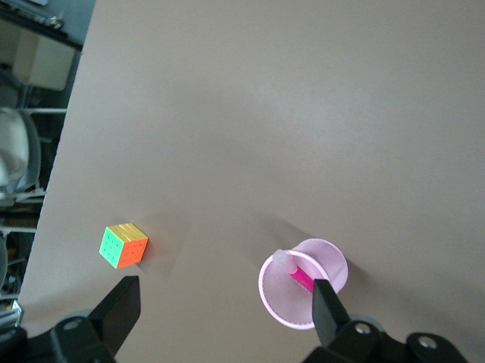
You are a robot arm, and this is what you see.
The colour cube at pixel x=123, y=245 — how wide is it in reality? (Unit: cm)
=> Something like 8.2 cm.
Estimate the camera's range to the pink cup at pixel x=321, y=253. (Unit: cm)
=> Around 36.9 cm.
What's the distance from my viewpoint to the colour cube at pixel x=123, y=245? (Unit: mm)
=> It's about 545 mm away.
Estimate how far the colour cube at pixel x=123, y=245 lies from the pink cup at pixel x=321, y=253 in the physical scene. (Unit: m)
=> I get 0.368 m.
